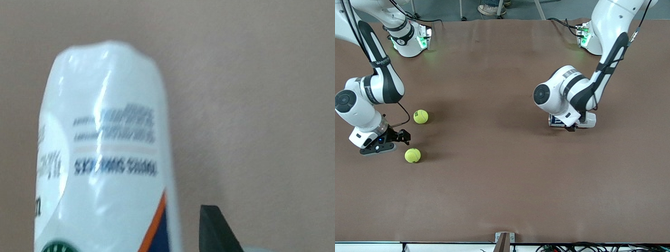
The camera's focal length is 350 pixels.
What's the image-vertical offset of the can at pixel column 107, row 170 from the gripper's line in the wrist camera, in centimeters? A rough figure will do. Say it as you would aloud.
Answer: three centimetres up
